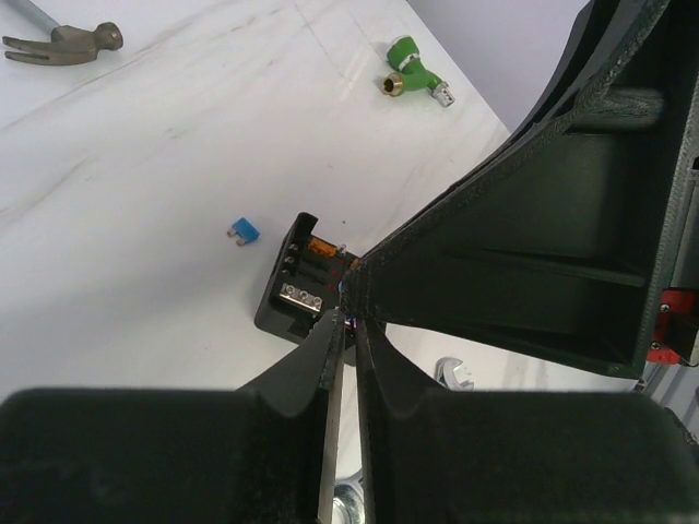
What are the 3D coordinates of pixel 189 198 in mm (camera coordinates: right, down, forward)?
(-119, -49, 317)

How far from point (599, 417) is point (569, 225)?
9.0cm

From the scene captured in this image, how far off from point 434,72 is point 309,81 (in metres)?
0.234

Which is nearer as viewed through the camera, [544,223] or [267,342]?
[544,223]

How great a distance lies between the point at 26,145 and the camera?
11.00 inches

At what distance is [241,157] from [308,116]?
0.336 feet

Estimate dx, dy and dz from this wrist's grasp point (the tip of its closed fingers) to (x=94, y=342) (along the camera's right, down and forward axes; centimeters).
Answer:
(-13.9, 2.7, 9.1)

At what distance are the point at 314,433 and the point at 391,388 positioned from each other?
0.024 metres

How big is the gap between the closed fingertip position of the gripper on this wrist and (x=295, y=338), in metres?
0.150

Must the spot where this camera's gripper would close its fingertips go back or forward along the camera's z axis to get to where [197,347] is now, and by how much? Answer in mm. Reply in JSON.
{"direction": "forward", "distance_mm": 116}

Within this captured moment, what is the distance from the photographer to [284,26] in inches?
19.25

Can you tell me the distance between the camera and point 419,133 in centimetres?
50.7

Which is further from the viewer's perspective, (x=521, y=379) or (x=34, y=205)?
(x=521, y=379)

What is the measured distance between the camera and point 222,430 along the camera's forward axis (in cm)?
3.3

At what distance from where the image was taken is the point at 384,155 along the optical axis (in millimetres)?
454

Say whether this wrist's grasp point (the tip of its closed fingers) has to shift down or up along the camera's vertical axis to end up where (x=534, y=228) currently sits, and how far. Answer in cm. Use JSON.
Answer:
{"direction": "up", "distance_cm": 2.7}

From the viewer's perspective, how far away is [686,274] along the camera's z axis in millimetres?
101

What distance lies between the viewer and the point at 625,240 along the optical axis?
0.107 metres

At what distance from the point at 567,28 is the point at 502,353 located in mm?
465

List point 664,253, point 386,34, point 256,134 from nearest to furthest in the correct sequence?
point 664,253
point 256,134
point 386,34

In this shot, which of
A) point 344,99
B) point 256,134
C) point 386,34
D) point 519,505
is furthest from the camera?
point 386,34

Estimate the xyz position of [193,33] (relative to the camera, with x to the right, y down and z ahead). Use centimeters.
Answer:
(-15.1, -22.3, 41.0)

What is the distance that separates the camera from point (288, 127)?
16.00 inches

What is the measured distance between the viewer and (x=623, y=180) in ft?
0.344

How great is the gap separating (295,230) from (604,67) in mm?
243

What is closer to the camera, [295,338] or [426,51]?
[295,338]

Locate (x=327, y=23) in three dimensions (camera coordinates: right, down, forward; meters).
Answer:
(-0.028, -0.303, 0.536)
